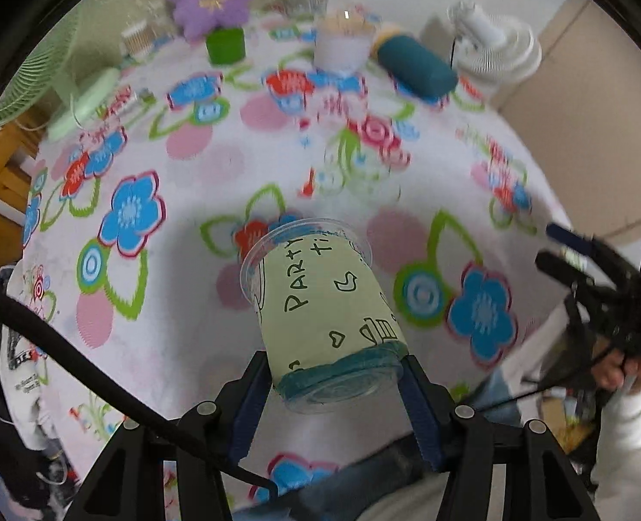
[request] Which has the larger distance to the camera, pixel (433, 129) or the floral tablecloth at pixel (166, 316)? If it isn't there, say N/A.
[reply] Pixel (433, 129).
